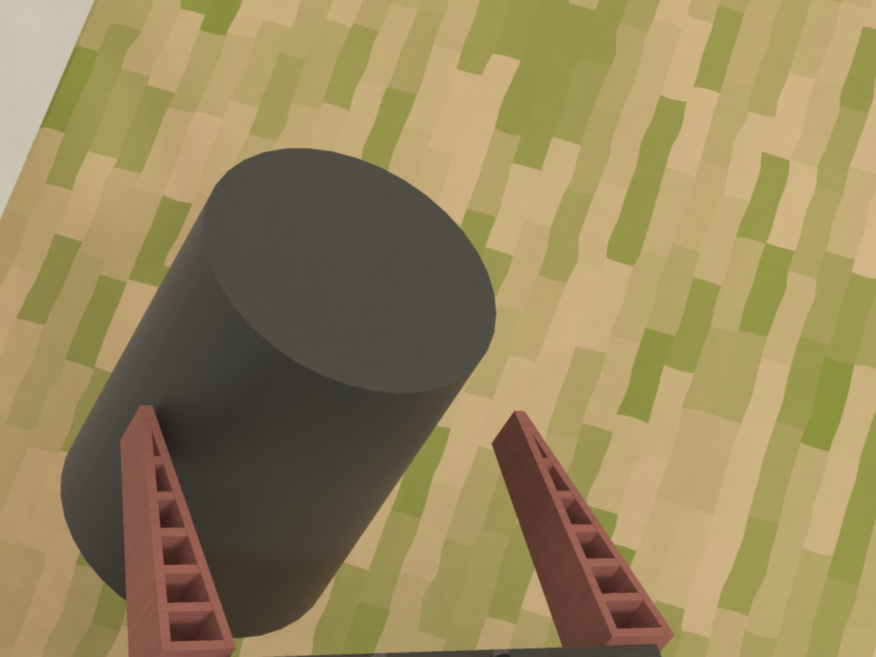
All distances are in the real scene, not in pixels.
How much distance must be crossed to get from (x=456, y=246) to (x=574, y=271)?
0.519ft

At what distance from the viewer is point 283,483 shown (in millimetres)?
748

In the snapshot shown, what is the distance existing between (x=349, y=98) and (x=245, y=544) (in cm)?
22.4

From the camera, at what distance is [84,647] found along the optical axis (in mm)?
873

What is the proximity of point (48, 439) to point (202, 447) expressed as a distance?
0.16 metres

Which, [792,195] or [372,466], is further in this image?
[792,195]

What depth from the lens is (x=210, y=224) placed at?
73.7 centimetres

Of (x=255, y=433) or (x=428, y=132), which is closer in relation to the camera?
(x=255, y=433)

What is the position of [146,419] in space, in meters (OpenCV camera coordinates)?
(-0.071, 0.022, 0.750)

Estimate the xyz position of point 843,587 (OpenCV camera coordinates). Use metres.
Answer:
(0.116, 0.074, 0.879)

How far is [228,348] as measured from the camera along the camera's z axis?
0.73m

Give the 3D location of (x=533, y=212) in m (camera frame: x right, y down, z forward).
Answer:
(0.029, -0.035, 0.932)

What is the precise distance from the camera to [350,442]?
0.74 m

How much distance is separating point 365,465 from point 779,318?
20.8 centimetres

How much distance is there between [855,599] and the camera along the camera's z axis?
2.878ft

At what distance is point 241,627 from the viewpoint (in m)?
0.79

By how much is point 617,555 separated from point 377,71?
0.744ft

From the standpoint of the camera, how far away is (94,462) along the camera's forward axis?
0.78 meters

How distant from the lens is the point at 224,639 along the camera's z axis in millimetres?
712

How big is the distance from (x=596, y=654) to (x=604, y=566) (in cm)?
2.7
